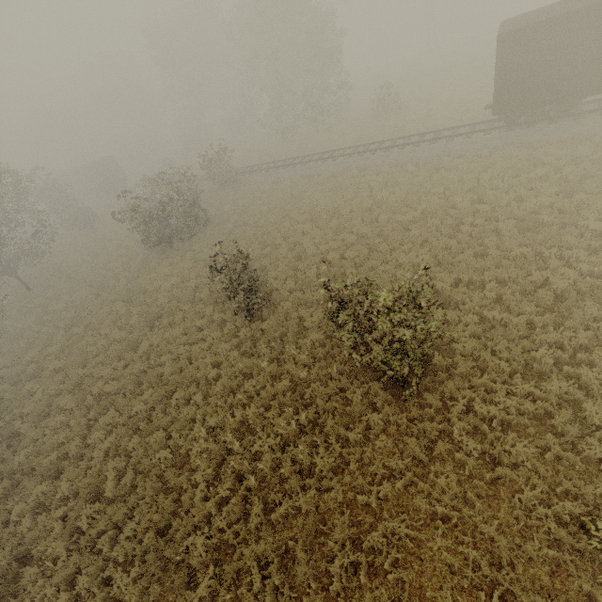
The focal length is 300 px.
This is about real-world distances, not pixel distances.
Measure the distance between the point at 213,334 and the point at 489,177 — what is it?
1531 centimetres

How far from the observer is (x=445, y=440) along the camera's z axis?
23.7 feet

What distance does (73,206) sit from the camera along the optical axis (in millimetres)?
33906

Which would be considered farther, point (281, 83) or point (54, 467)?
point (281, 83)

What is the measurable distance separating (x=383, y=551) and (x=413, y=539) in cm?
69

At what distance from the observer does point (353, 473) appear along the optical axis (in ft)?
25.0

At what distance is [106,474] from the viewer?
9.35 m

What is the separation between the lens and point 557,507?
579 centimetres

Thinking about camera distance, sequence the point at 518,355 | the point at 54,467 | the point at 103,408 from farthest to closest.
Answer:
the point at 103,408
the point at 54,467
the point at 518,355

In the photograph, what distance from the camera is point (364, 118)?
31.4 m

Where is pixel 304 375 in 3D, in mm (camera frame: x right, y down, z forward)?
(108, 2446, 9844)

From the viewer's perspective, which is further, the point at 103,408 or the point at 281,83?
the point at 281,83

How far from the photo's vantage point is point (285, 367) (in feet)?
34.0

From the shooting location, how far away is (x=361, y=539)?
6629mm

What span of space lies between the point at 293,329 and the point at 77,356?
1161 centimetres

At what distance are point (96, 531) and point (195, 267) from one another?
547 inches

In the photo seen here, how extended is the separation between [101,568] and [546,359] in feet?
42.2

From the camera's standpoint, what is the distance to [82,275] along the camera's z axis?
81.0 ft

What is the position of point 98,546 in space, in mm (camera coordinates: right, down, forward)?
(-5403, 6532, 8023)

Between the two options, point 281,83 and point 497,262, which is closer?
point 497,262

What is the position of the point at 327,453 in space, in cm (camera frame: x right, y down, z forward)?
(70, 401, 789)

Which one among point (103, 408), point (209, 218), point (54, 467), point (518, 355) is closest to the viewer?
point (518, 355)
